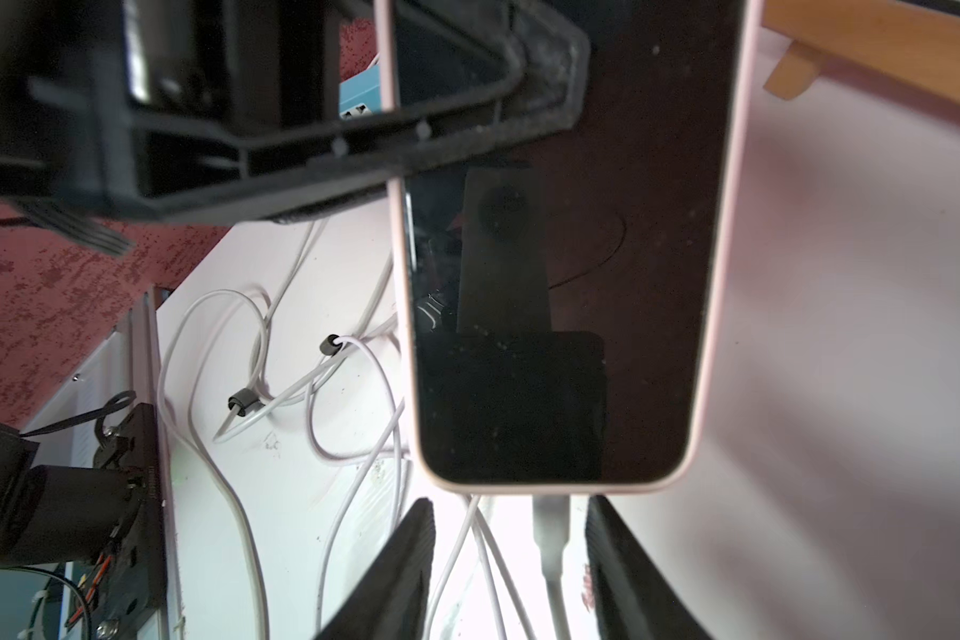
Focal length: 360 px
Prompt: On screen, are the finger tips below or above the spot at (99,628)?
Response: In the picture, the finger tips are above the spot at (99,628).

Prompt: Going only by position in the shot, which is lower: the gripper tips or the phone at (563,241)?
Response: The gripper tips are lower in the shot.

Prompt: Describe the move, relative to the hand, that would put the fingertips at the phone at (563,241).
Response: Move 1.2 cm right, 6.6 cm up and 1.7 cm forward.

